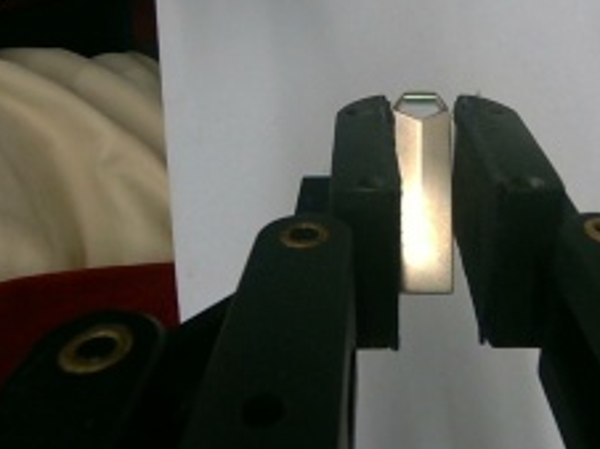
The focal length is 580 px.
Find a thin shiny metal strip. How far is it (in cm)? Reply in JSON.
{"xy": [423, 120], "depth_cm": 9.8}
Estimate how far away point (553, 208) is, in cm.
7.8
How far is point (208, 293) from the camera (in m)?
0.221
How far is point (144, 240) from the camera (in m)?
0.283
